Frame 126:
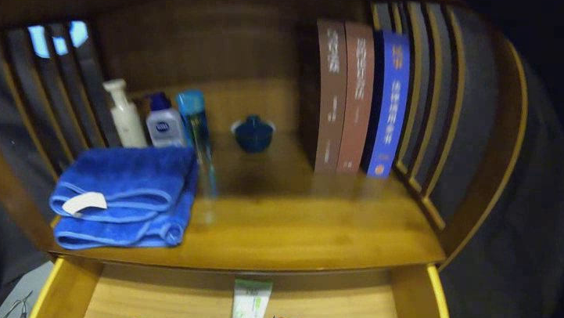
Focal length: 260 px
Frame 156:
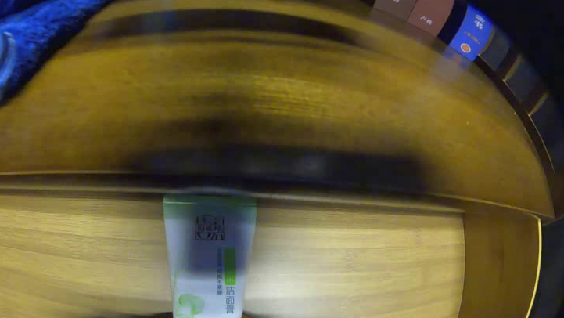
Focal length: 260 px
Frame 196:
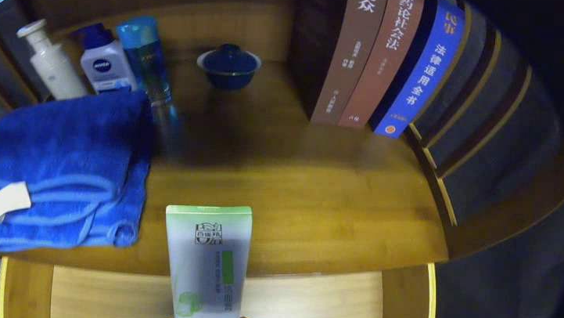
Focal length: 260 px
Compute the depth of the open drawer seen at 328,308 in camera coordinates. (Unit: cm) 27.3 centimetres.
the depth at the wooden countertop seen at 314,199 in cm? 24.6 centimetres.
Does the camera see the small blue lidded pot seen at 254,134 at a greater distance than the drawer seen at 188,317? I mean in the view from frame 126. Yes.
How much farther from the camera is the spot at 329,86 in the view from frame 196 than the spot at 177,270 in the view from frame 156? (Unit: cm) 17.3 centimetres.
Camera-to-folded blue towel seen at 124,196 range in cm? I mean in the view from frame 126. 24.8 centimetres.
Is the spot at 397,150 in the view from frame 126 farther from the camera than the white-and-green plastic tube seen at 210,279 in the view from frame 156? Yes.
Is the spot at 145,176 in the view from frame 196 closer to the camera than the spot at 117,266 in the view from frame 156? No.
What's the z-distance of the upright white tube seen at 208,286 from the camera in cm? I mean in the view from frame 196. 9.2 centimetres.
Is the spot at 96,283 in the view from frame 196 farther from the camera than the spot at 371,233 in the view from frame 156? Yes.
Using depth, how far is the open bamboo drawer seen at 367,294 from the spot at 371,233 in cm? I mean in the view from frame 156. 4.7 centimetres.
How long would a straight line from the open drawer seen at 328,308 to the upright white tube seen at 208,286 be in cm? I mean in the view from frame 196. 25.5 centimetres.
